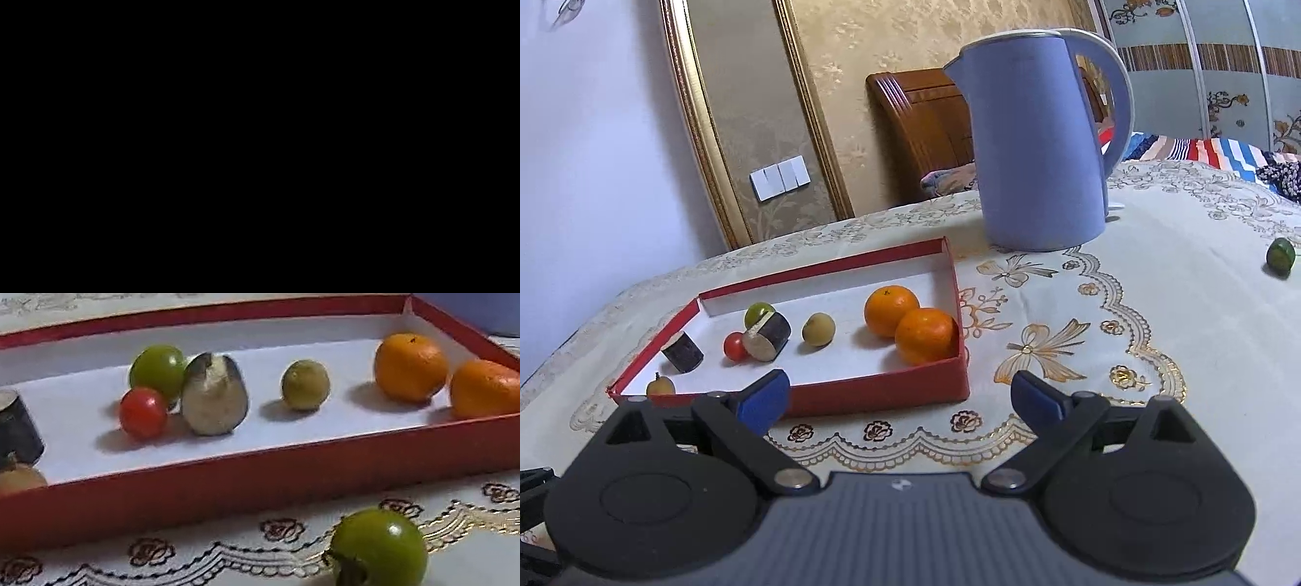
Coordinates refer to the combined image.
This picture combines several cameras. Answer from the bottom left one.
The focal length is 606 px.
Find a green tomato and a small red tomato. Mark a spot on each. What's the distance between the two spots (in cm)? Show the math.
Green tomato: at (377, 560), depth ≈ 19.7 cm
Small red tomato: at (142, 412), depth ≈ 29.1 cm
Gap across the image ≈ 12.4 cm
Depth gap = 29.1 - 19.7 = 9.4 cm
Total distance = sqrt(gap across the image^2 + depth gap^2) = sqrt(12.4^2 + 9.4^2) = 15.6 cm
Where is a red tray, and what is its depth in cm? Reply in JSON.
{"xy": [230, 478], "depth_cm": 23.3}
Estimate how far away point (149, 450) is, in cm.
29.4
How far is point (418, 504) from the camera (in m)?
0.264
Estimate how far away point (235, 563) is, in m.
0.228
